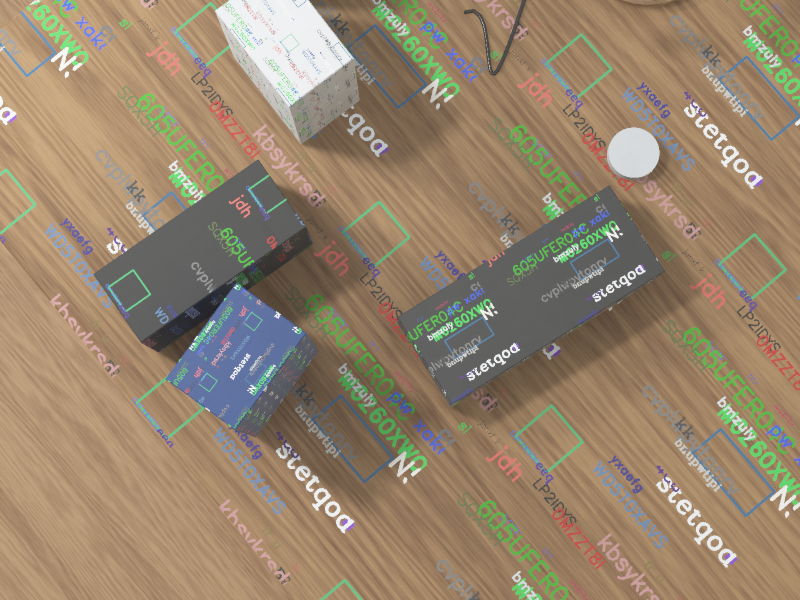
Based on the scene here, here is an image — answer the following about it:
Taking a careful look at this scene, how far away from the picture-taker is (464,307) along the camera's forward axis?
145.5 cm

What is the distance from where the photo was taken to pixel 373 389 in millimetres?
1502

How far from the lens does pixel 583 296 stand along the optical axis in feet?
4.78

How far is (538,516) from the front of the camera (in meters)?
1.49

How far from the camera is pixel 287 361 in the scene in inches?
52.81

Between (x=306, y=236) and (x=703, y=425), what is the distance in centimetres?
36.3

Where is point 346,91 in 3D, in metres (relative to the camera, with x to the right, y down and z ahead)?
(-0.043, -0.168, 1.462)

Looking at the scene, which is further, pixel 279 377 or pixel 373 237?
pixel 373 237

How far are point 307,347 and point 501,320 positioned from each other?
0.532ft

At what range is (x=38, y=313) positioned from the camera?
214.5cm

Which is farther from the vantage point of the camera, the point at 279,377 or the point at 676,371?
the point at 676,371

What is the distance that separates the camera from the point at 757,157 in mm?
1520

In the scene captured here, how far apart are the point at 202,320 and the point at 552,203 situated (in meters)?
0.31

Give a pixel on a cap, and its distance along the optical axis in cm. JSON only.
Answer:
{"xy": [633, 153], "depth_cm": 150.8}

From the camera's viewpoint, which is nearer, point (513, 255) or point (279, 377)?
point (279, 377)

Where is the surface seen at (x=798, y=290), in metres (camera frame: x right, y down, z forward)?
(0.332, -0.008, 1.508)

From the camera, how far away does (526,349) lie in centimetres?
145.1

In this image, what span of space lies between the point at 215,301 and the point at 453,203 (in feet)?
0.72
